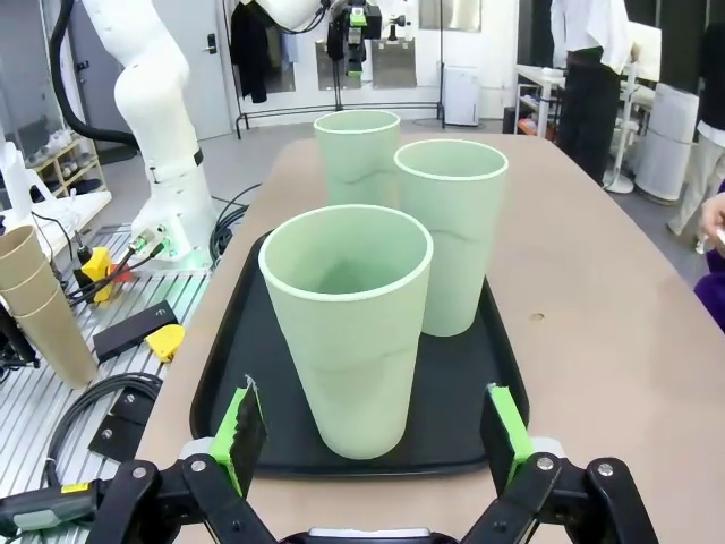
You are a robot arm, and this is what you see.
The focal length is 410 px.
Depth to the tray near (228, 375), please.
A: 0.337 metres
B: 0.172 metres
C: 0.660 metres

A

Before I pick it up, is the cups near (349, 329) wider than 0.04 metres?
A: No
B: Yes

B

